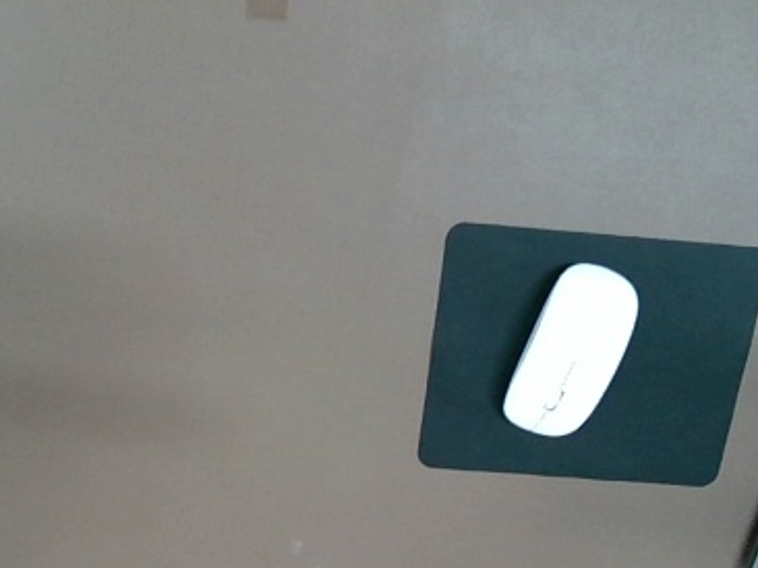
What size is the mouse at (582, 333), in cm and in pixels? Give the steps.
Physical size ≈ 11.0 cm
Endpoints: (533, 432), (613, 272)
Size in pixels = √((613 - 533)² + (432 - 272)²) = 179 px
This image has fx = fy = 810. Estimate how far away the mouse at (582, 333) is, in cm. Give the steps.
Distance = focal length × physical size / size in pixels = 810 × 11.0 / 179 = 49.8 cm
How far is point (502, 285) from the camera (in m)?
0.51
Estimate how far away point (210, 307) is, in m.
0.51
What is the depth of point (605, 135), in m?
0.48
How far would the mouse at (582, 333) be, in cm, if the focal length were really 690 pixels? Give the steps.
Distance = focal length × physical size / size in pixels = 690 × 11.0 / 179 = 42.4 cm
